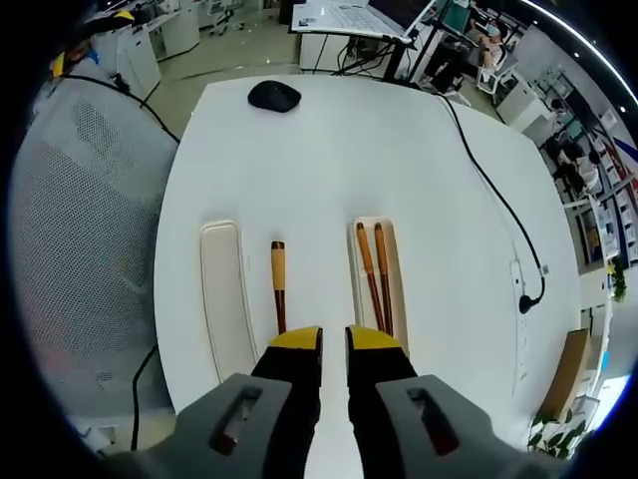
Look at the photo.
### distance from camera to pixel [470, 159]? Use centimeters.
35.3 centimeters.

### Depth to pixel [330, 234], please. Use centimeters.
Roughly 25.6 centimeters from the viewpoint.

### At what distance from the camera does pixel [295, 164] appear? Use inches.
Pixel [295, 164] sits about 11.1 inches away.

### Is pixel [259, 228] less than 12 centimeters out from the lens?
No

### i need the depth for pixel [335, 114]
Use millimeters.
Depth: 330 millimeters.

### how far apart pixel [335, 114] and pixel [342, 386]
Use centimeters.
41.0 centimeters or so.

